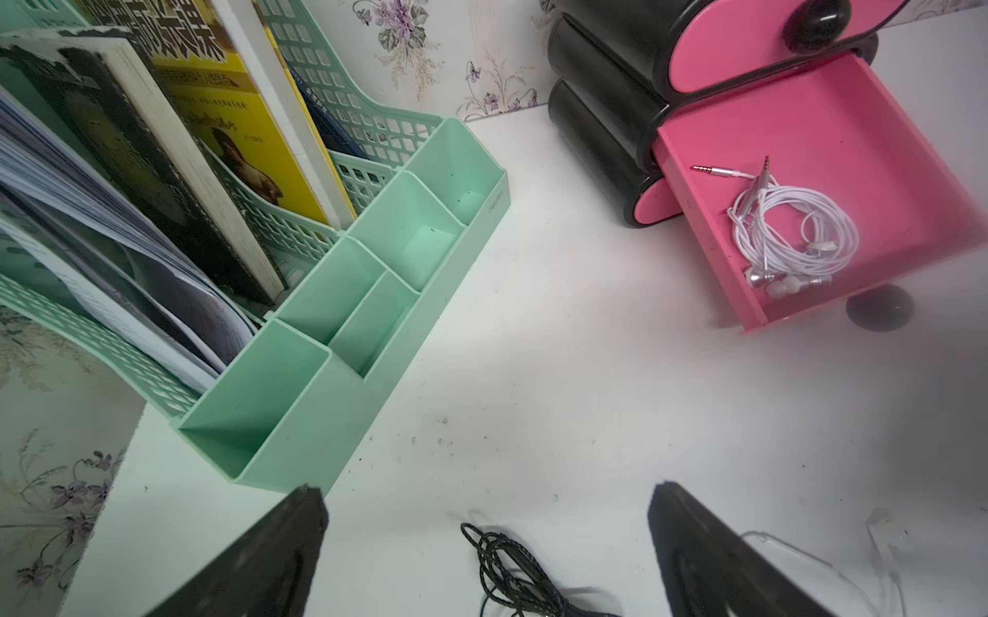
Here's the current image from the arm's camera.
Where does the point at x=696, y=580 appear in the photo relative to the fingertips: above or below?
Below
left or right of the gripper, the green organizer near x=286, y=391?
Left
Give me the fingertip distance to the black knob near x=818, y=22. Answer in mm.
About 311 millimeters
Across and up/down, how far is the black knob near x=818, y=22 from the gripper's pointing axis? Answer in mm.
Right 200 millimeters; up 136 millimeters
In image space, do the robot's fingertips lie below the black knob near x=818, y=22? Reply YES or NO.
YES
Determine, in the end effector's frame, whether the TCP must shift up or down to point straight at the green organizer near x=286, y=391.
Down
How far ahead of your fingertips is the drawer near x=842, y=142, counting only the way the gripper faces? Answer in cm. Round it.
About 24 centimeters
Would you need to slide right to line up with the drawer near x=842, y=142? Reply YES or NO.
YES
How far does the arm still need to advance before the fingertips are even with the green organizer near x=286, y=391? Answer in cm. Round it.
About 15 centimeters
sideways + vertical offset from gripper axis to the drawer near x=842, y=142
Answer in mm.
Right 285 millimeters; up 71 millimeters
